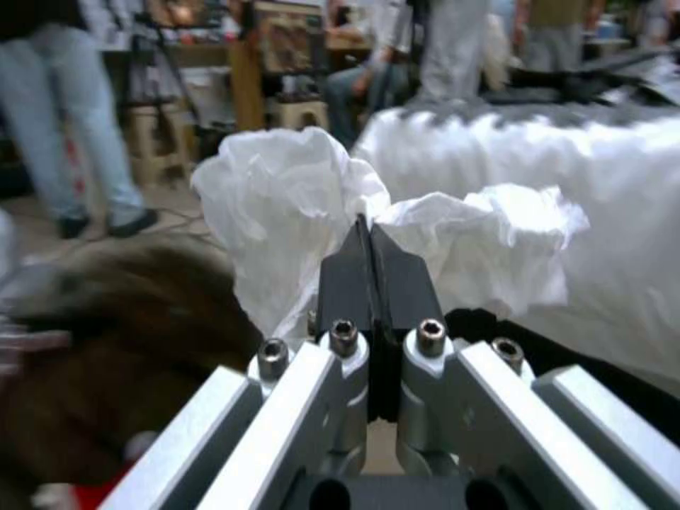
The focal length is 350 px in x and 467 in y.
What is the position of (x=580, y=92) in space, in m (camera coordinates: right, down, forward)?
(0.445, -0.235, 0.641)

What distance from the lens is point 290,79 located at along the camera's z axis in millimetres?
2131

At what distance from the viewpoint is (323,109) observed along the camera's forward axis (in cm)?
211.5

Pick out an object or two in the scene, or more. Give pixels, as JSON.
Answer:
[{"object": "white paper", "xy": [283, 206]}]

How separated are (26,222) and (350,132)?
6.384 ft

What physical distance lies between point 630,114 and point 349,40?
2.357m

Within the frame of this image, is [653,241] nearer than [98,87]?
Yes

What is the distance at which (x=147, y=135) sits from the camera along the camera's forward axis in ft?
7.299

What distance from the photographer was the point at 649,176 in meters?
0.372

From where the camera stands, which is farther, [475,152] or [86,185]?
[86,185]

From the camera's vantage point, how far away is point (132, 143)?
2.225 metres

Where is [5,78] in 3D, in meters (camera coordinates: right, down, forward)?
(-1.395, -0.559, 1.405)

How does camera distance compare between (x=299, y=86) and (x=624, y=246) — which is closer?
(x=624, y=246)

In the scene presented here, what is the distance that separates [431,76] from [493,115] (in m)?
0.638

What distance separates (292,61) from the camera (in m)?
2.065

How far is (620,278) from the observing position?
15.38 inches

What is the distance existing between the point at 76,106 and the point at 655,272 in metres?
1.954

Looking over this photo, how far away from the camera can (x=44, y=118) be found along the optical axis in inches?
59.10
